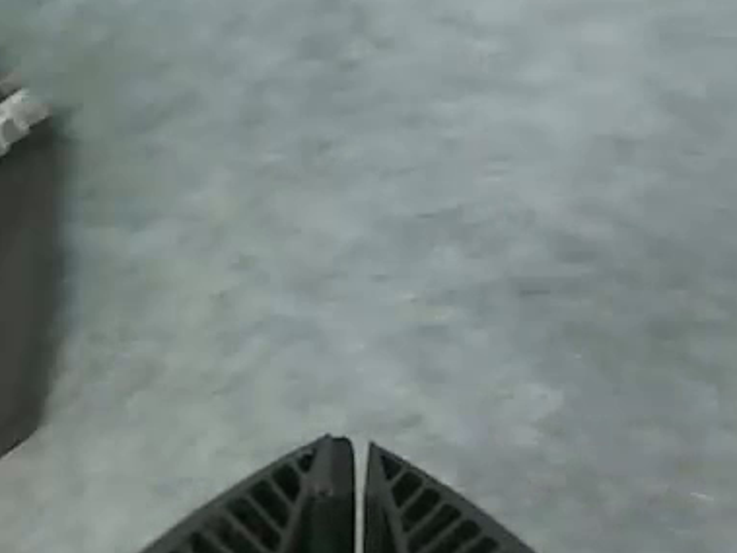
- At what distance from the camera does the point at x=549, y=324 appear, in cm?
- 31.6 centimeters
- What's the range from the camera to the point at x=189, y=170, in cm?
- 30.9 centimeters
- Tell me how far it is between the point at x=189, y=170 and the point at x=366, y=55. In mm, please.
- 76 millimeters
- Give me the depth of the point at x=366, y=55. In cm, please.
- 32.2 centimeters
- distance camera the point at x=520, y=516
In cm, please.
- 30.6 centimeters
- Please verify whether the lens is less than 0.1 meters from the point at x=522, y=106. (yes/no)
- no
